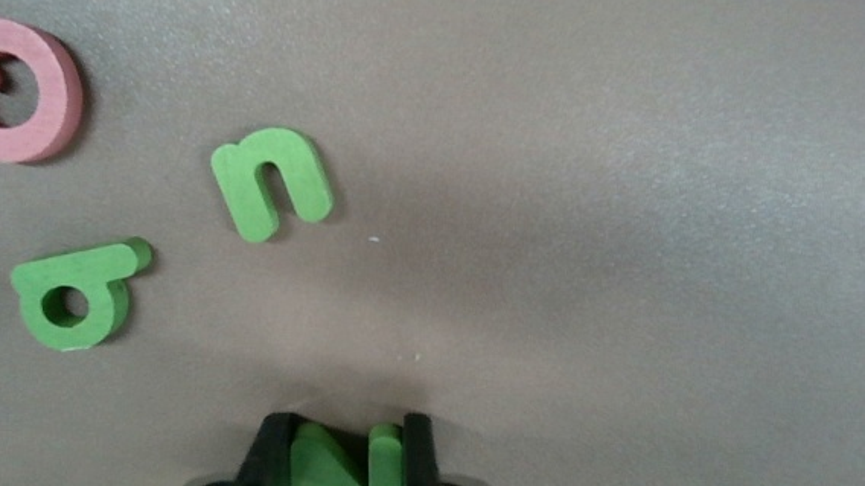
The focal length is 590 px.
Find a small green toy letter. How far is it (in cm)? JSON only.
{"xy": [280, 147], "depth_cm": 13.6}
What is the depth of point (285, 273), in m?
0.150
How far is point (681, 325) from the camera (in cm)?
15.2
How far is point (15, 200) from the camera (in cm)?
14.8
